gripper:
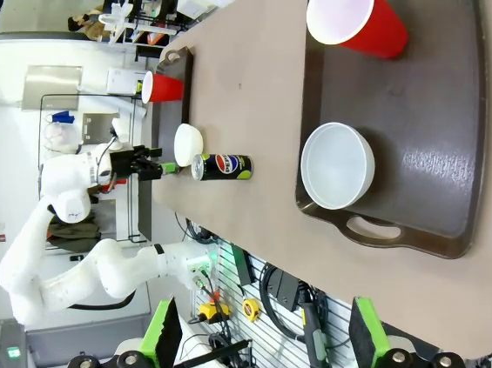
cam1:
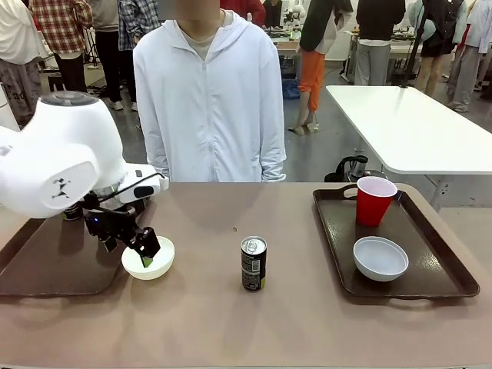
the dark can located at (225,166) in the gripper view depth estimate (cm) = 59.8
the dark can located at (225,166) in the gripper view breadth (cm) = 4.7
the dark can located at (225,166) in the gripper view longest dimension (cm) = 12.3
